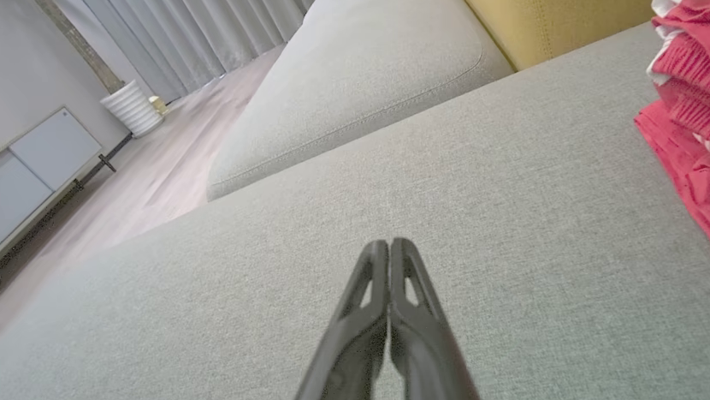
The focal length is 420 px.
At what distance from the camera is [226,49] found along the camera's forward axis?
394.9 cm

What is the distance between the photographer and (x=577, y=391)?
0.172 m

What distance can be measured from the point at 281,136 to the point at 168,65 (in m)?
3.883

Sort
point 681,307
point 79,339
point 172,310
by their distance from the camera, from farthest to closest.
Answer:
point 79,339 > point 172,310 > point 681,307

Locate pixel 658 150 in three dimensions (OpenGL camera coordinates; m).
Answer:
(0.182, 0.030, -0.240)

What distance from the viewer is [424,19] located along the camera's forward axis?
0.820 m

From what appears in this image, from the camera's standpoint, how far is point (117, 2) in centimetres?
379.3

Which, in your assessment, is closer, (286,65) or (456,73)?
(456,73)

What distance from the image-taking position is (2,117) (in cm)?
275.1

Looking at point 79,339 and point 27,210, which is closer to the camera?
point 79,339

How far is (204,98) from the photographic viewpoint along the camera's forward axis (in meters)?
3.538

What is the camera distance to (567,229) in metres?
0.233

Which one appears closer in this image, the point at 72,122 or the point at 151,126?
the point at 72,122

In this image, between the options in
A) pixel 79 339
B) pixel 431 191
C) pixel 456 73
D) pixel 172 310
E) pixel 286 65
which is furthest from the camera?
pixel 286 65

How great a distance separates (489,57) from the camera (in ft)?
2.081

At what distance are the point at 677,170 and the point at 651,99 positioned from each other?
0.088 meters

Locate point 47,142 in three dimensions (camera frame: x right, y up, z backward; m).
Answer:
(-1.787, 0.332, -2.558)

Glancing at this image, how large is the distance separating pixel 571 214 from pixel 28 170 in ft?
9.469

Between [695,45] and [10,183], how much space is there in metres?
2.872

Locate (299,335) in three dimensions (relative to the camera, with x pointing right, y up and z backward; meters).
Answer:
(-0.036, -0.088, -0.272)

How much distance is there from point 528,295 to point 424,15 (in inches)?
29.59

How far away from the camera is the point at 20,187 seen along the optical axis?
2328 mm

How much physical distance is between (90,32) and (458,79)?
160.58 inches
